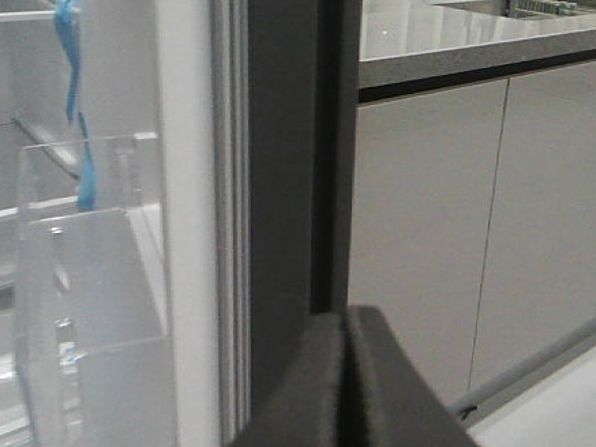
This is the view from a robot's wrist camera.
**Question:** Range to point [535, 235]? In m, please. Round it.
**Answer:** Depth: 1.27 m.

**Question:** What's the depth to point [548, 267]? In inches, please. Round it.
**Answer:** Looks like 53 in.

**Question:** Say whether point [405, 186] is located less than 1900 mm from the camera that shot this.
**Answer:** Yes

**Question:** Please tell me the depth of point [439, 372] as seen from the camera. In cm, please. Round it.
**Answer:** Its depth is about 121 cm.

